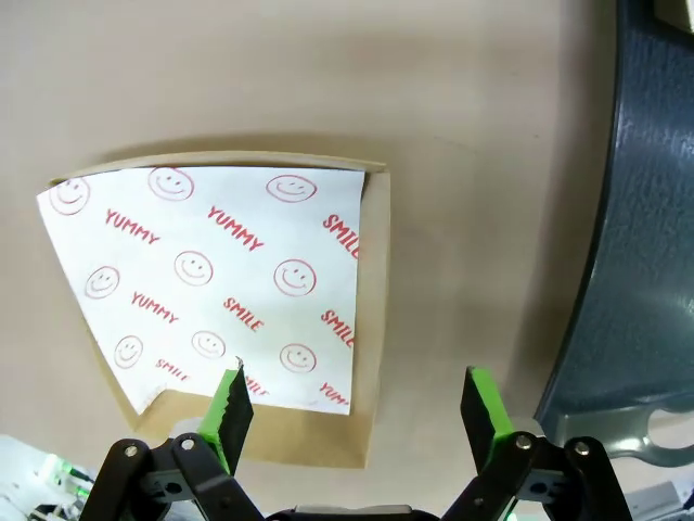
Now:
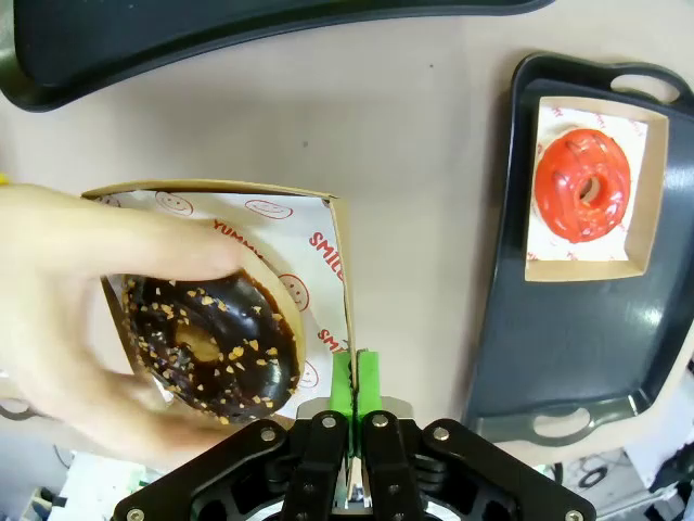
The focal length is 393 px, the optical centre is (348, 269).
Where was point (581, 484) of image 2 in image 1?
hidden
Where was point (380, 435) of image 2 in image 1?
on the gripper
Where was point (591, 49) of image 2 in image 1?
out of view
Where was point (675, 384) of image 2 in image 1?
out of view
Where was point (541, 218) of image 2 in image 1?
out of view
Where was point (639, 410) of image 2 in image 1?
out of view
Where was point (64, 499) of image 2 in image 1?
out of view
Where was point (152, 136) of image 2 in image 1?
out of view
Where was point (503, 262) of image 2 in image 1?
[626, 30]
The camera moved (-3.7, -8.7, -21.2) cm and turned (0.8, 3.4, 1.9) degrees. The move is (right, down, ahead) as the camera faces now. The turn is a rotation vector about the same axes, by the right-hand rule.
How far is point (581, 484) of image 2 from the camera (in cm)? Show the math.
Same point in image 1: hidden, so can't triangulate
Estimated depth ≈ 202.8 cm
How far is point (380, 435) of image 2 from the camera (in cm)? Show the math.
Same point in image 1: it moves with the camera, so can't triangulate
Estimated depth ≈ 9.4 cm
